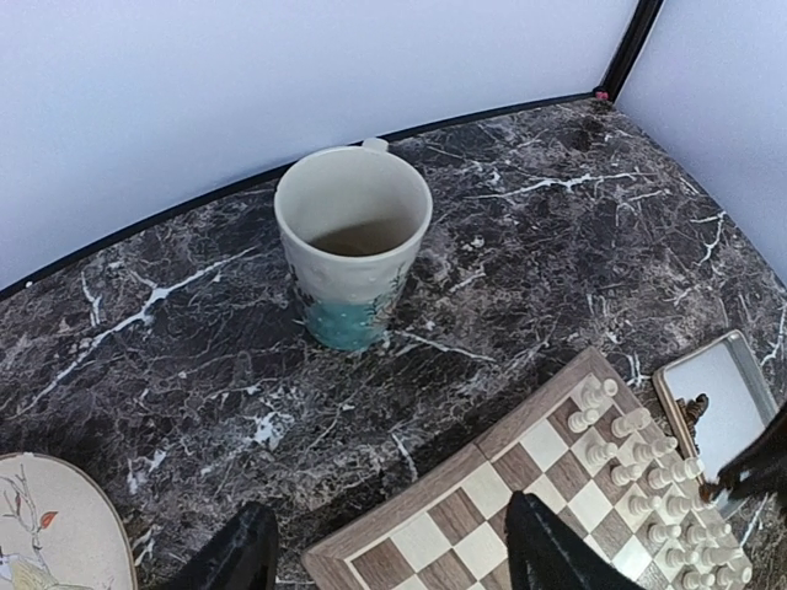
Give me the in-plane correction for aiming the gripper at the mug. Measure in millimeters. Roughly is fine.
left by 27, up by 26
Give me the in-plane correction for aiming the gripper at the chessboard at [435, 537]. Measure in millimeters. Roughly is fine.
right by 31, down by 156
